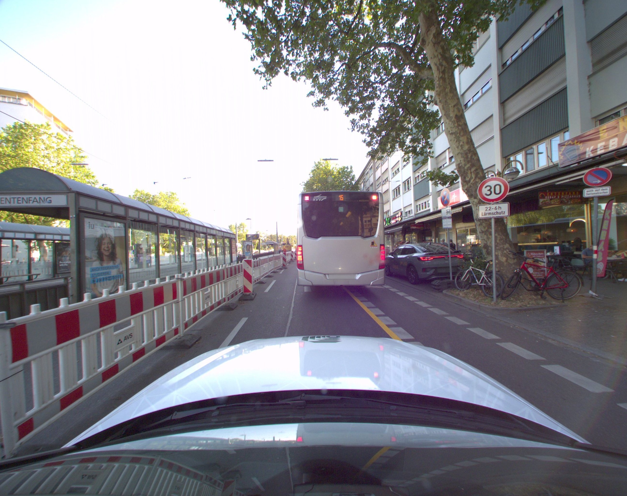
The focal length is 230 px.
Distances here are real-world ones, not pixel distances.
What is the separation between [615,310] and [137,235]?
8.40 meters

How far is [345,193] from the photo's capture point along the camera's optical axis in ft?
21.9

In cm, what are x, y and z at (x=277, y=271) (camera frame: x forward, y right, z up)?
(1484, -253, -155)

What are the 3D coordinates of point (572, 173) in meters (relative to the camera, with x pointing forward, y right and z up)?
(7.18, 7.80, 2.19)

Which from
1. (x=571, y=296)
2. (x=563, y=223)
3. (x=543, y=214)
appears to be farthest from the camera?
(x=563, y=223)

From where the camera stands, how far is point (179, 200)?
224 feet

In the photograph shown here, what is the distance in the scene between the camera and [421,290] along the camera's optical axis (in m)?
8.14

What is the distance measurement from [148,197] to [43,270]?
5444 centimetres

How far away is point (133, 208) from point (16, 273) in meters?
12.8

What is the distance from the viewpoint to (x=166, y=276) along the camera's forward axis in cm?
353

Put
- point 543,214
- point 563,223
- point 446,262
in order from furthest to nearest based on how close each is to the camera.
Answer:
1. point 563,223
2. point 543,214
3. point 446,262

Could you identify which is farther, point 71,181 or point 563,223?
point 563,223

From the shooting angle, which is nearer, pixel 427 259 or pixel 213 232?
pixel 427 259

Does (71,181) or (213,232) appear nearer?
(71,181)

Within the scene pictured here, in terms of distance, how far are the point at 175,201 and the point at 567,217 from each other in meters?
73.7

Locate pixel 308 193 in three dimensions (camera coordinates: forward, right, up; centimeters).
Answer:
(666, -26, 149)

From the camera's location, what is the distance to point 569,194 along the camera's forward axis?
861cm

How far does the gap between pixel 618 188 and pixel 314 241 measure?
33.9ft

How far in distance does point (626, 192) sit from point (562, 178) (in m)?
2.21

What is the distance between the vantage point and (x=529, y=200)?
35.8 feet

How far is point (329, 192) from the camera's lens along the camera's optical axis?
6.73m

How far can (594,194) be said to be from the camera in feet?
27.8

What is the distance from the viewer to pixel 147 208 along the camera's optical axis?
7260 millimetres
